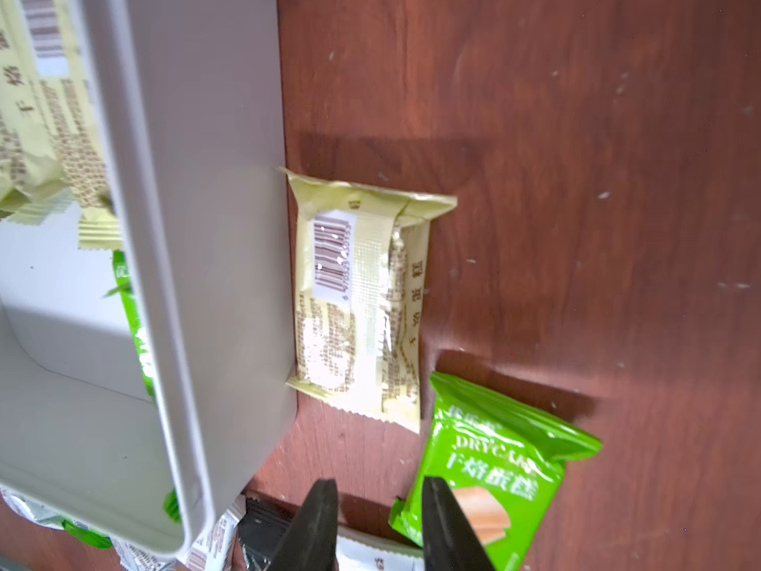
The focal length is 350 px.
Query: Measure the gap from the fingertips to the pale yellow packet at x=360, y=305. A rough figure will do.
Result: 53 mm
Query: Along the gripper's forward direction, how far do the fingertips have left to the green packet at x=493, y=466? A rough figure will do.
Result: 17 mm
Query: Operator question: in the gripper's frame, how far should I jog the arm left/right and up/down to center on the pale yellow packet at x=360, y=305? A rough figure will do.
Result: left: 9 mm, up: 40 mm
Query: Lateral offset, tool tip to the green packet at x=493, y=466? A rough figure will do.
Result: right: 34 mm
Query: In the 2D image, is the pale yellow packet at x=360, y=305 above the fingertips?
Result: yes
